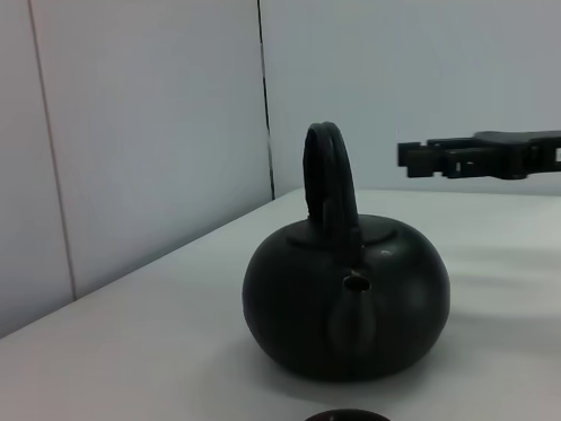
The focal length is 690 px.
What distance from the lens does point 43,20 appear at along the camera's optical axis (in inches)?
23.10

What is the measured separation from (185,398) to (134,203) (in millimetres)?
318

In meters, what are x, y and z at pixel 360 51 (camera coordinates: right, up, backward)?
(0.102, 0.204, -0.879)

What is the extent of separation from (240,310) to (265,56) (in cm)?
47.1

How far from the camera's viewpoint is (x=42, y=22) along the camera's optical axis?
586 millimetres

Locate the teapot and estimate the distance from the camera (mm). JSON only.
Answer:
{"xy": [347, 308], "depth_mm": 377}

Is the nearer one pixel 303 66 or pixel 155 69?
pixel 155 69

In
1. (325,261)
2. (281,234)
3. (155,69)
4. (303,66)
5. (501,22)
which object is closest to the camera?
(325,261)

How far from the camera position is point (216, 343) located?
498mm

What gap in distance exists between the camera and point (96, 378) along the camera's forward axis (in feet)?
1.51

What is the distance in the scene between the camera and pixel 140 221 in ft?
2.34

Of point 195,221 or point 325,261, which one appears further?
point 195,221

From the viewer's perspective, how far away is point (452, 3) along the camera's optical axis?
0.82 metres

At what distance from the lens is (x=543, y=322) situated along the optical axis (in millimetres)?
490

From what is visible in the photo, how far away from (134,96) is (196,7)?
0.16 meters

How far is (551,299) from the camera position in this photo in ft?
1.73

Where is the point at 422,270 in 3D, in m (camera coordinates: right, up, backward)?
(0.084, -0.036, -0.408)

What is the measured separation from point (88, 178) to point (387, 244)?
341mm
